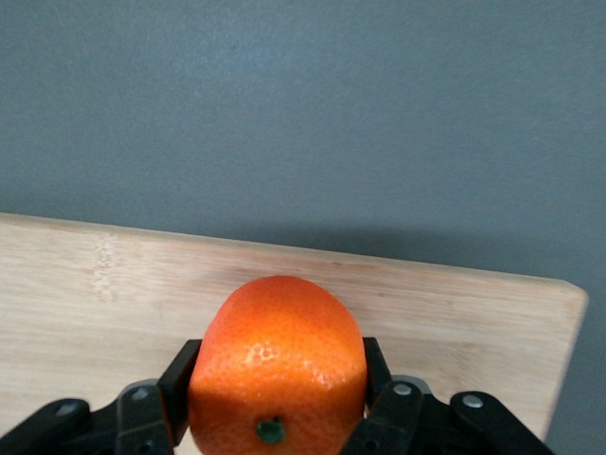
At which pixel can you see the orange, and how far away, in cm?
(276,366), 11.6 cm

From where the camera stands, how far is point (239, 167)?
180 millimetres

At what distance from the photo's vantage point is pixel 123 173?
18.0 centimetres

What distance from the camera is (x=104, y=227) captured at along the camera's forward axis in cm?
18.0

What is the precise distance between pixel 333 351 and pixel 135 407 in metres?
0.062

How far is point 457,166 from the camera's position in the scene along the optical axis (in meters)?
0.182

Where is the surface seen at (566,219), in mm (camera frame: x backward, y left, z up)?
(-189, -136, 6)

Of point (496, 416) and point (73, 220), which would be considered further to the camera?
point (73, 220)

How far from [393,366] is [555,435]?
0.119 m

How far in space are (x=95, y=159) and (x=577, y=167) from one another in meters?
0.240

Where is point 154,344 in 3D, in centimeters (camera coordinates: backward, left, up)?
(-18.6, 7.7, -5.7)

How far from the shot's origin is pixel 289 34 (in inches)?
6.61

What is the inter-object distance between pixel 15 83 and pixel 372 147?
171 millimetres

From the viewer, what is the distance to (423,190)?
0.605 ft

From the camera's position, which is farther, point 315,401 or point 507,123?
point 507,123

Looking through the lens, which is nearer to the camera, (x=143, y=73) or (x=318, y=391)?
(x=318, y=391)

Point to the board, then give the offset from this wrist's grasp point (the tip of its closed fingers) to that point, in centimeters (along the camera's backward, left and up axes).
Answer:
[115, 304], offset (-1.6, 8.4, 2.6)

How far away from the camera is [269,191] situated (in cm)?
18.3

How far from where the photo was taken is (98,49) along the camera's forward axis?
168mm
